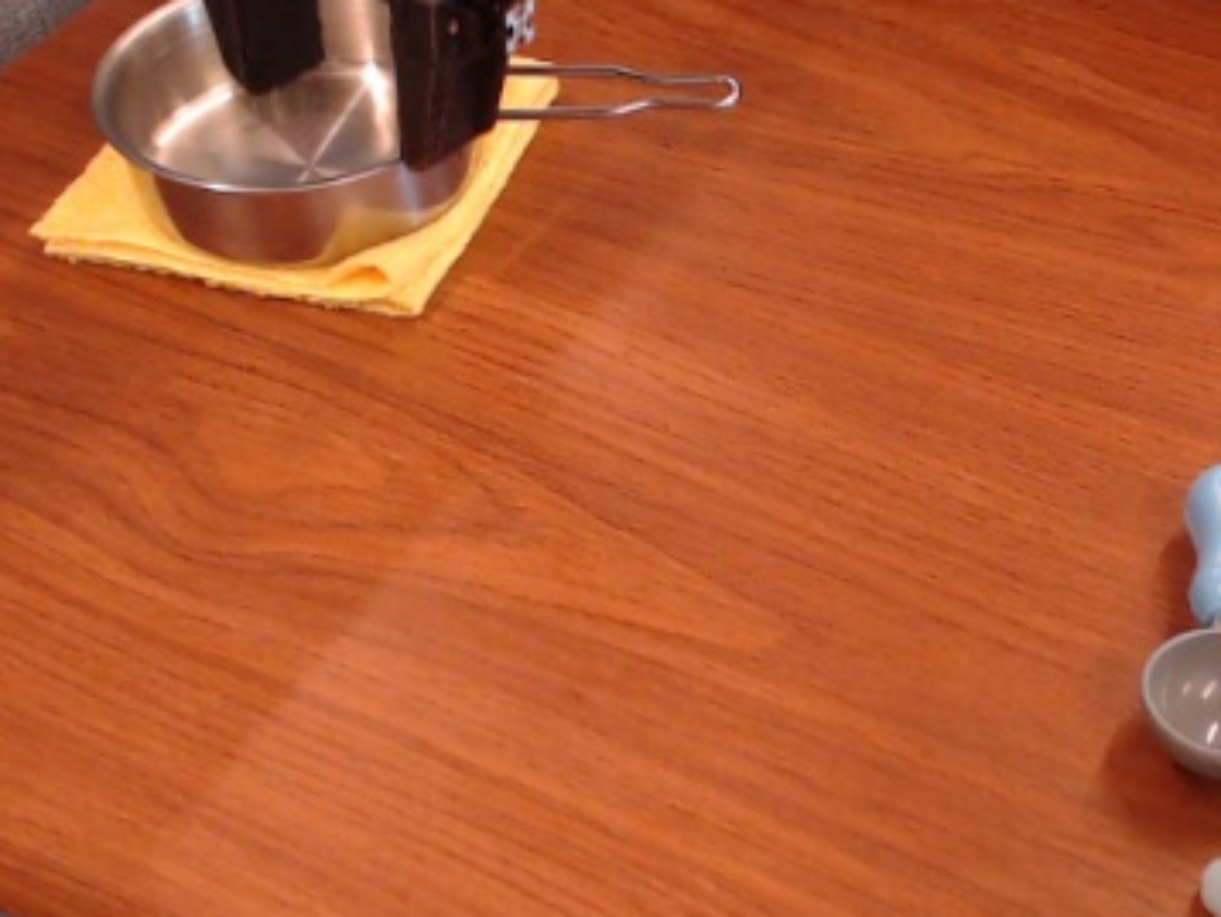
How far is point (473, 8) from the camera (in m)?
0.47
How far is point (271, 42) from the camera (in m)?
0.52
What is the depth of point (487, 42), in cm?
47.6
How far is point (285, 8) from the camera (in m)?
0.52
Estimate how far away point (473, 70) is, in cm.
49.9
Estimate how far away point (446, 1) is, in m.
0.46
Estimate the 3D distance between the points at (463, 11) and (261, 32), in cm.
7.1
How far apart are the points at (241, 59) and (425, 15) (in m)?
0.07
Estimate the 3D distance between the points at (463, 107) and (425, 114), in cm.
1.6
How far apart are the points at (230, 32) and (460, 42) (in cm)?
7.1
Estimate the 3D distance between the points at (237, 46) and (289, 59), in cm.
1.8
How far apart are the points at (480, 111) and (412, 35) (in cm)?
3.8
